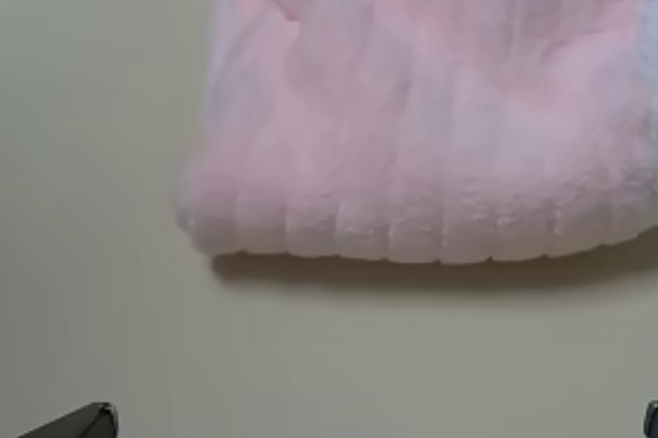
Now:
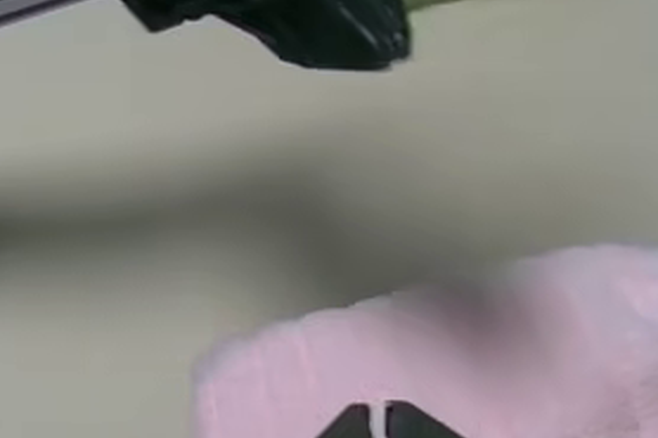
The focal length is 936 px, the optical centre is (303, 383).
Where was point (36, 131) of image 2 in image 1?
out of view
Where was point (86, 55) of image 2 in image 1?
out of view
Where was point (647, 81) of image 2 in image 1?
out of view
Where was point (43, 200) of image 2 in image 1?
out of view
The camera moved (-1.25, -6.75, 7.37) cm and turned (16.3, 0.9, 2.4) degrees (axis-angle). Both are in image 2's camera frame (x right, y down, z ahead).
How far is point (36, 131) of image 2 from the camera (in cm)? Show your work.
Same point in image 1: out of view, so can't triangulate
Depth by eye ≈ 40.8 cm
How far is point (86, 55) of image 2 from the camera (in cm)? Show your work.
Same point in image 1: out of view, so can't triangulate
Depth by eye ≈ 44.7 cm
